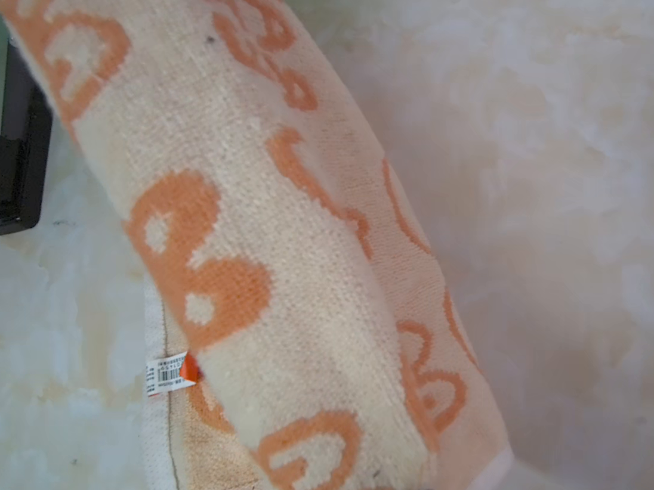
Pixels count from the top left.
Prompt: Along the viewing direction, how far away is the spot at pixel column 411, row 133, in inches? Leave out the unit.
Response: 8.2

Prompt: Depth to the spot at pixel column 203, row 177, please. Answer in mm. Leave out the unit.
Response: 103

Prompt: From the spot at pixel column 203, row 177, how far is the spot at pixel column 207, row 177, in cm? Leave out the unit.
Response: 0.1

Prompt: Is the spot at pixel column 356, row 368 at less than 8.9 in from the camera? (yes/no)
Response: yes

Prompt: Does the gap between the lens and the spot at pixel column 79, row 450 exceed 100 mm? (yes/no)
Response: yes

